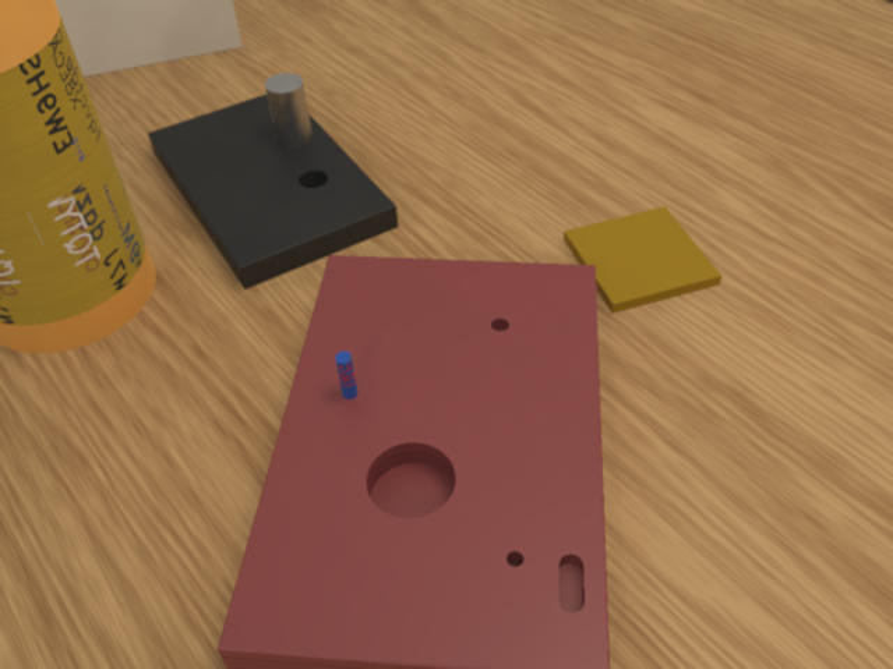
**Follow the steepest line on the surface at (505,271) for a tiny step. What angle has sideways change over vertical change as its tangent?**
90°

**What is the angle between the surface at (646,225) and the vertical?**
90°

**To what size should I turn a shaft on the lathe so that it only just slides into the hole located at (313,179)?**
1.3 cm

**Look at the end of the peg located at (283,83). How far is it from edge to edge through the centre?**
1.6 cm

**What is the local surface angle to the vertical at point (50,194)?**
0°

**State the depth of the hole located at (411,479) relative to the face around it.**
1.0 cm

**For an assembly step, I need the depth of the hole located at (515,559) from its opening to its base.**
0.5 cm

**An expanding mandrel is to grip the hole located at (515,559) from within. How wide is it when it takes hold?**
0.5 cm

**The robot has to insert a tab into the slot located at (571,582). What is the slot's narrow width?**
0.6 cm

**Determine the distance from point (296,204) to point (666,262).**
15.1 cm

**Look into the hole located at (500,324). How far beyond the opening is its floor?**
0.5 cm

